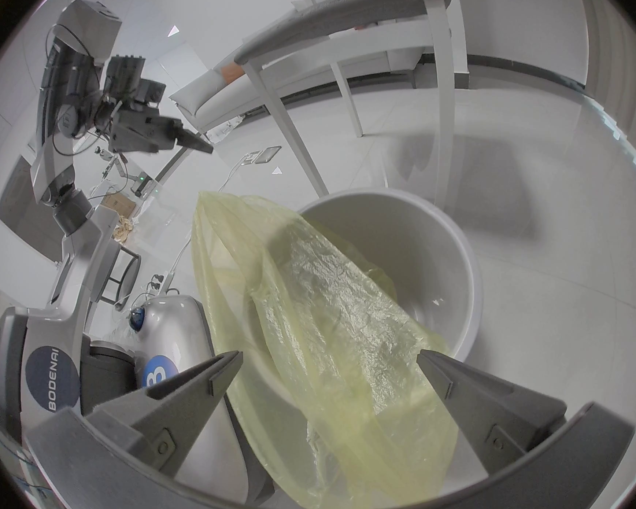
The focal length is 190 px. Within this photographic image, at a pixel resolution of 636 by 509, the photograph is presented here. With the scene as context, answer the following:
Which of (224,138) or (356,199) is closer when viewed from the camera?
(356,199)

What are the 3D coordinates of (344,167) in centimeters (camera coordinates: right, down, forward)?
(9.0, -30.7, 63.4)

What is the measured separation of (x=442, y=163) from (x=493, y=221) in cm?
19.5

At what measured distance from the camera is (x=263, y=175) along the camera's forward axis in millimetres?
846

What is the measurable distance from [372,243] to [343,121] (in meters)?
0.866

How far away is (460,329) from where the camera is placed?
110mm

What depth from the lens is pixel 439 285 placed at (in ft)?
0.604

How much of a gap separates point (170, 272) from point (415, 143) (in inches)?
46.69

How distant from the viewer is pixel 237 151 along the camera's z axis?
123.6cm

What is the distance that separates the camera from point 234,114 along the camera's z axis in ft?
4.937

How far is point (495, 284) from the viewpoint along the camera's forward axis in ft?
0.916

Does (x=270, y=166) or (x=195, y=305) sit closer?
(x=195, y=305)

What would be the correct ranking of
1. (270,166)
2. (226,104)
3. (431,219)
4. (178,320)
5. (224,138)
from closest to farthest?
(431,219)
(178,320)
(270,166)
(226,104)
(224,138)

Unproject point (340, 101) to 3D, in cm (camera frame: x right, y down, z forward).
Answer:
(13.3, -98.1, 101.8)

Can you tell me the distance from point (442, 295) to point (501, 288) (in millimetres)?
237

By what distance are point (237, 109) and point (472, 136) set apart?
186.9 cm

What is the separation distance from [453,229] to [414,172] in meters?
0.451

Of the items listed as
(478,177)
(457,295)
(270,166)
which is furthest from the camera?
(270,166)

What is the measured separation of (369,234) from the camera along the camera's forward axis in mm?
255

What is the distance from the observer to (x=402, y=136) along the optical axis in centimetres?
60.3

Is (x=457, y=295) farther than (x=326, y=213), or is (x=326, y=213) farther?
(x=326, y=213)

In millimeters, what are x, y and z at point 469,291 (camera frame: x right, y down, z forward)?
(112, 27, 115)

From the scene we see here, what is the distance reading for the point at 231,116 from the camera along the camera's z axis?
1.546 m
